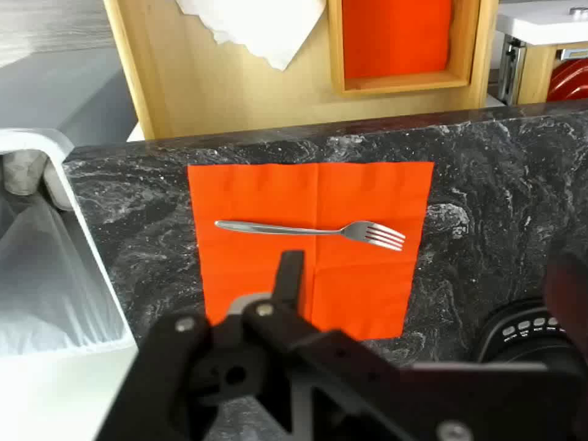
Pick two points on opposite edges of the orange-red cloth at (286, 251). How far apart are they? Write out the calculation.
Physical span ≈ 24.1 cm
Endpoints: (199, 252), (417, 250)
Span in the image = √((417 - 199)² + (252 - 250)²) = 218 px
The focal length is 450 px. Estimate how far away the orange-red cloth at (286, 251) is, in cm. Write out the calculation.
Distance from the camera = focal length · physical span / span in the image = 450 · 24.1 / 218 = 49.7 cm
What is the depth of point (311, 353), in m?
0.09
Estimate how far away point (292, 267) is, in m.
0.14
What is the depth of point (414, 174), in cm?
46.6
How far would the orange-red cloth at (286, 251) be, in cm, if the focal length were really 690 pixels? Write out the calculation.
Distance from the camera = focal length · physical span / span in the image = 690 · 24.1 / 218 = 76.3 cm
